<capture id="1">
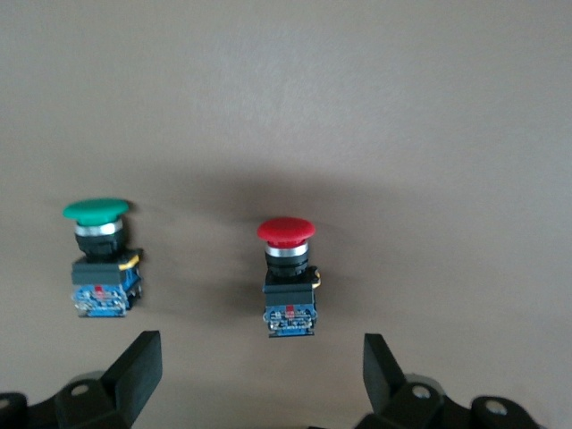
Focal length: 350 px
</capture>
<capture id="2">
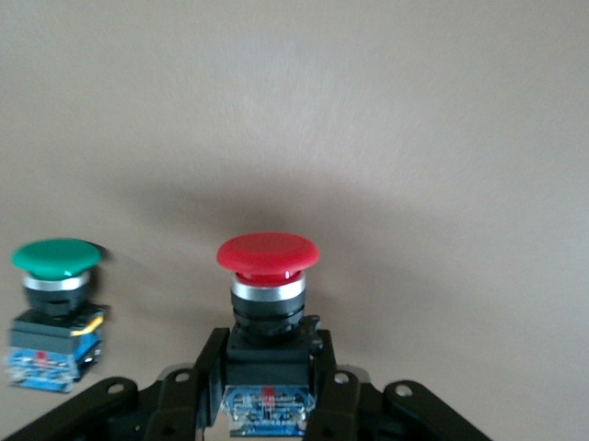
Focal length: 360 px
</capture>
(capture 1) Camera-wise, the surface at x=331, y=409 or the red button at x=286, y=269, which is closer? the red button at x=286, y=269
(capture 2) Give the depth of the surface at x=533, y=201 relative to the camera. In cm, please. around 19.9 centimeters
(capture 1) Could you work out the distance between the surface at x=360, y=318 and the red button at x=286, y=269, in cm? around 8.1 centimeters
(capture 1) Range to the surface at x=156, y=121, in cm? around 23.3 centimeters
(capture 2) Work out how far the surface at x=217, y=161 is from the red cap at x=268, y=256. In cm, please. around 7.7 centimeters
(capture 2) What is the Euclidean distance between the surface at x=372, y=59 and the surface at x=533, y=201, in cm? around 12.0 centimeters
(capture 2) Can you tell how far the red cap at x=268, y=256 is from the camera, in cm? around 14.5 centimeters
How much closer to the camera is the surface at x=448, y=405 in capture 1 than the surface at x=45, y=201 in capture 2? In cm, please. 9.6 centimeters
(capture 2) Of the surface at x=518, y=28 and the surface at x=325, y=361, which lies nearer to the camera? the surface at x=325, y=361
